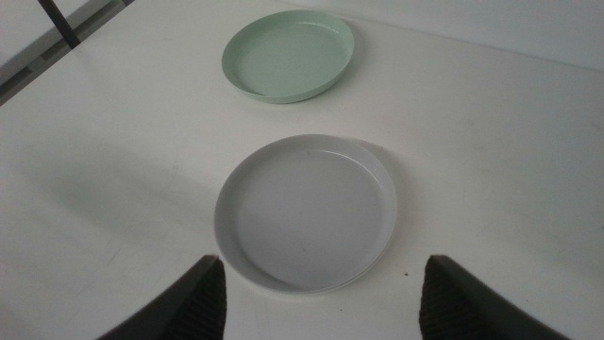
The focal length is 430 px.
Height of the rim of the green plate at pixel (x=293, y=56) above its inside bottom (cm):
2
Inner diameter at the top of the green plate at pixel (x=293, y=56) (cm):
19
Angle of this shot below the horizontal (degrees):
51
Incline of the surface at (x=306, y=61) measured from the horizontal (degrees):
1
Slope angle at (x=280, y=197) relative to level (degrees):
2
